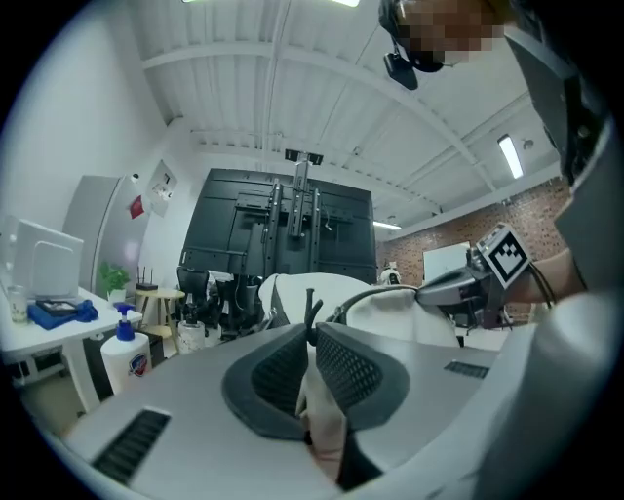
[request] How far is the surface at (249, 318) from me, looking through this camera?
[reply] ~1.69 m
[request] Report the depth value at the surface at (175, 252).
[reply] ~1.94 m
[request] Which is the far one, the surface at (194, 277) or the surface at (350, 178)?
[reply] The surface at (350, 178)
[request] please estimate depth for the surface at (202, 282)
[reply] ~1.92 m
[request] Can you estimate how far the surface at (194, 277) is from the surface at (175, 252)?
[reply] ~0.61 m
